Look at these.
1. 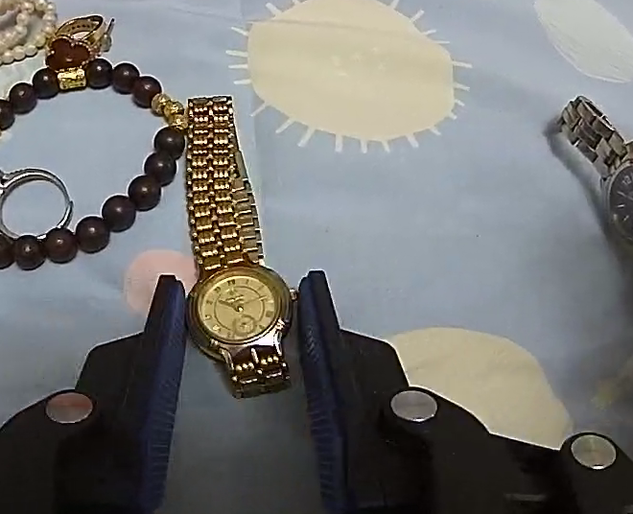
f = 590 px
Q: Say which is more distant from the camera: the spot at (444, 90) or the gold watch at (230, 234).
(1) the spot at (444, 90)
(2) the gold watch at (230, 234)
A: (1)
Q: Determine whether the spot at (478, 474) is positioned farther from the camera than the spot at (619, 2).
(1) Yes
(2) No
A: (2)
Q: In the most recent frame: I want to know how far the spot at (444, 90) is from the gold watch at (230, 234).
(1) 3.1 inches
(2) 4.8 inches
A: (1)
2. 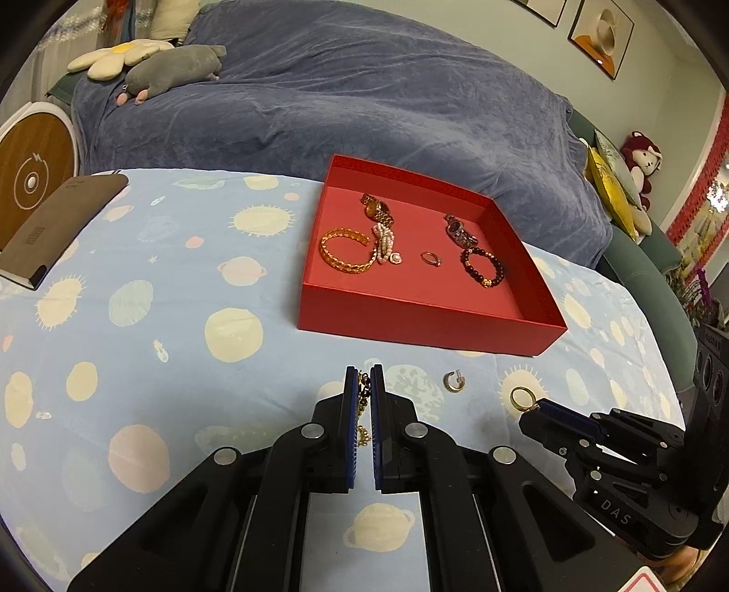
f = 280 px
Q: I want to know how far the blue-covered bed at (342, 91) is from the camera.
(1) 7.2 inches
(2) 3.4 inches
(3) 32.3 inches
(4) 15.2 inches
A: (3)
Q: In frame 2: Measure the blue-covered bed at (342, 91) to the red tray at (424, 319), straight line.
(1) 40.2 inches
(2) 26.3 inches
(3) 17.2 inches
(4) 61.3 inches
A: (1)
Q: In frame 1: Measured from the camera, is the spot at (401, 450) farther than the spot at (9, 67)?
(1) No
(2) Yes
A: (1)
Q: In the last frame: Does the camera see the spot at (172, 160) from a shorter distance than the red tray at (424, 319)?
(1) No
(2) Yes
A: (1)
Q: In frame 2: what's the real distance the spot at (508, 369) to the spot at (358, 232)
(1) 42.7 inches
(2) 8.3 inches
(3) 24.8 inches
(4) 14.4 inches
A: (2)
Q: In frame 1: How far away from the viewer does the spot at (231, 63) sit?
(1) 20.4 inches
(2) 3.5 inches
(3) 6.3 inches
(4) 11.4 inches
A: (3)
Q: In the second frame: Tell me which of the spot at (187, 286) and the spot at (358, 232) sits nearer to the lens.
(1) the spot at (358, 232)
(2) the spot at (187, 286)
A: (2)
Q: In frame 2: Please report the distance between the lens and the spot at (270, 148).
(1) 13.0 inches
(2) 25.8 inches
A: (2)
